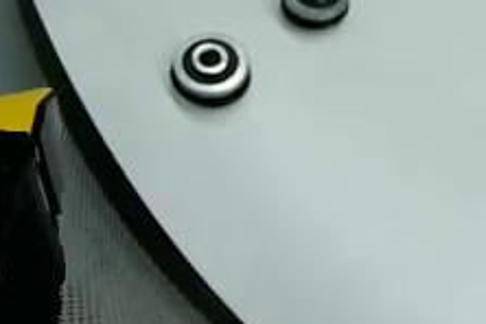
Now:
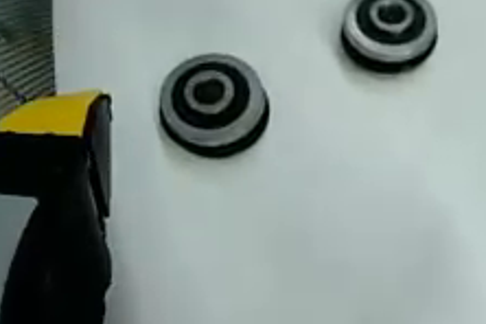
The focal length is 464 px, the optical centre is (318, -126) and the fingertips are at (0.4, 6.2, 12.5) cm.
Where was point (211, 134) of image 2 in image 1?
[213, 88]
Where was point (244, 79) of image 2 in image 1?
[232, 47]
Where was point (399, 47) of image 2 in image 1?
[325, 10]
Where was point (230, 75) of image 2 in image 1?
[223, 46]
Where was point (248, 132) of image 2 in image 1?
[239, 85]
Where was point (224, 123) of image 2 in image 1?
[223, 80]
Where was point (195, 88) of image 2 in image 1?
[200, 55]
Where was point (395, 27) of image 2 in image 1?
out of view
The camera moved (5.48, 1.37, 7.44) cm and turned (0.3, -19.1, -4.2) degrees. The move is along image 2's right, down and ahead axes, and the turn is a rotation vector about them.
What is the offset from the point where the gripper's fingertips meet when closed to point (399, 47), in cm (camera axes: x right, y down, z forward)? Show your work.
In image 1: (325, 10)
Lens distortion: noticeable, but triangulation still works here
With the camera's turn undone = (325, 10) rotated by (-0.3, 19.1, 4.2) degrees = (475, 27)
Shift in x = 475 - 399 = 76 px
Pixels from centre = 475 - 318 = 157 px
Depth = (focal length · move right - pixels from centre · move ahead) / shift = (464 · 5.48 - 157 · 7.44) / 76 = (2542.72 - 1168.08) / 76 = 1374.64 / 76 = 18.1 cm
Right of the camera ≈ 3.3 cm
Down from the camera ≈ 7.1 cm
From the fingertips = (right, down, depth) - fingertips = (3.3, 7.1, 18.1) - (0.4, 6.2, 12.5) = (2.9, 0.9, 5.6) cm
Would closing now pinch that exact spot? no
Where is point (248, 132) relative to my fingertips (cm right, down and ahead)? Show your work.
In image 1: (239, 85)
Lens distortion: noticeable, but triangulation still works here
With the camera's turn undone = (239, 85) rotated by (-0.3, 19.1, 4.2) degrees = (380, 86)
Shift in x = 380 - 248 = 132 px
Pixels from centre = 380 - 318 = 62 px
Depth = (focal length · move right - pixels from centre · move ahead) / shift = (464 · 5.48 - 62 · 7.44) / 132 = (2542.72 - 461.28) / 132 = 2081.44 / 132 = 15.8 cm
Right of the camera ≈ -2.7 cm
Down from the camera ≈ 10.0 cm
From the fingertips = (right, down, depth) - fingertips = (-2.7, 10.0, 15.8) - (0.4, 6.2, 12.5) = (-3.1, 3.8, 3.3) cm
Would closing now pinch that exact spot? no
